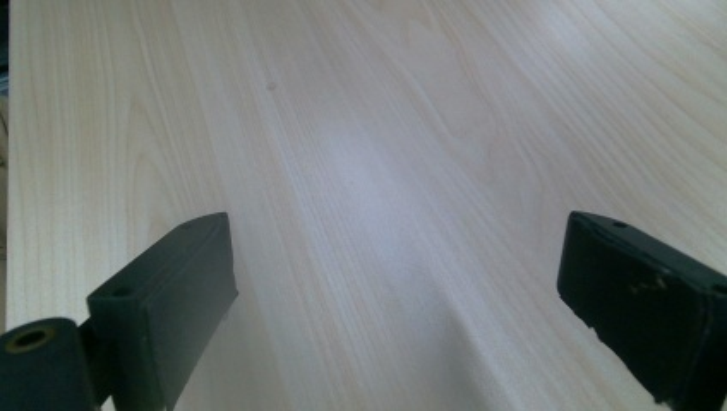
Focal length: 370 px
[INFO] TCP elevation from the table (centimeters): 6.4
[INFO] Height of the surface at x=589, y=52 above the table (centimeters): 0.0
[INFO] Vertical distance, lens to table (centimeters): 16.8
